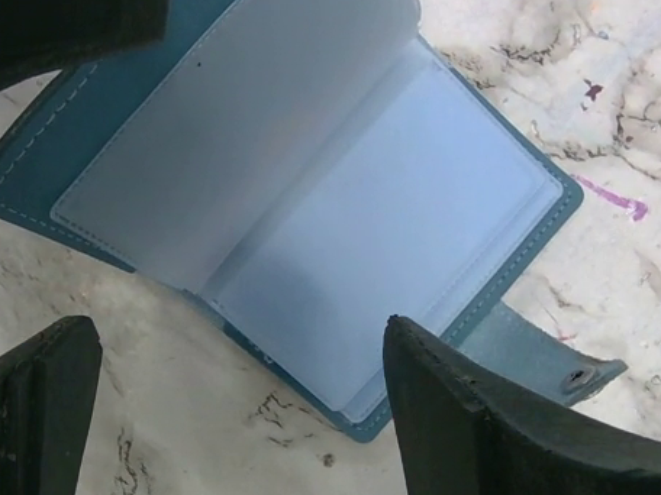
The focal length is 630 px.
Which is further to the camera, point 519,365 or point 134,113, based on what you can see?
point 519,365

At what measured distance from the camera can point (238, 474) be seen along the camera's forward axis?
7.66 inches

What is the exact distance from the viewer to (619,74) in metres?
0.205

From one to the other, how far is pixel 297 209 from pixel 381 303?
38 millimetres

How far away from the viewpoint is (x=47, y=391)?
109mm

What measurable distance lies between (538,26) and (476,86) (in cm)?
2.7

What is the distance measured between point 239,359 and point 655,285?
13.2cm

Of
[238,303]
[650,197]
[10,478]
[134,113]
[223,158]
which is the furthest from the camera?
[650,197]

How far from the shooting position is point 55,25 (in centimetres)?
9.1

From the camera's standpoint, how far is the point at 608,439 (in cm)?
7.9

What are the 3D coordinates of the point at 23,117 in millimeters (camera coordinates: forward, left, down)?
(104, 53, -23)

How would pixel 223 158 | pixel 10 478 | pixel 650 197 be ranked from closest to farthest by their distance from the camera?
pixel 10 478, pixel 223 158, pixel 650 197

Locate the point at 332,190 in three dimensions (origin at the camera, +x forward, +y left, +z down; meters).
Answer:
(0.190, 0.000, -0.017)

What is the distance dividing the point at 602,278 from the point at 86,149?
161 mm

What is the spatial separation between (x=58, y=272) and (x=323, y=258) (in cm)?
8.2

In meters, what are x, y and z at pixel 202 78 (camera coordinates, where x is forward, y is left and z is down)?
(0.126, 0.026, -0.034)

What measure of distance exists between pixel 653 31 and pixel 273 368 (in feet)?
0.515

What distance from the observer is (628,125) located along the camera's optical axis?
0.674ft

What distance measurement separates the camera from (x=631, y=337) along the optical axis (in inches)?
8.16

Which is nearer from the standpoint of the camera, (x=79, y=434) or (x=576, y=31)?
(x=79, y=434)

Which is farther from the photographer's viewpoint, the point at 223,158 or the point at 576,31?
the point at 576,31

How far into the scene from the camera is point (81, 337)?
0.425 ft

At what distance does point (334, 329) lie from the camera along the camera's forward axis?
19.2cm
